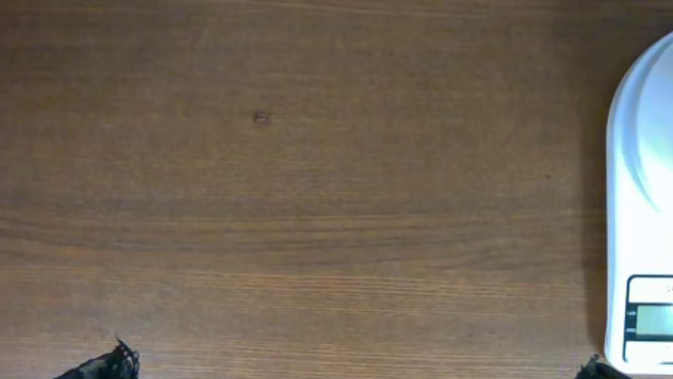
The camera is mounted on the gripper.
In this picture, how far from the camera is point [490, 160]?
Around 31.0 cm.
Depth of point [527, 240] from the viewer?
Around 30.2 cm.
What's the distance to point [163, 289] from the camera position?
Around 31.5 cm.
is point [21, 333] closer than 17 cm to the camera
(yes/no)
No.
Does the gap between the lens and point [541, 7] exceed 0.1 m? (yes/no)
Yes.
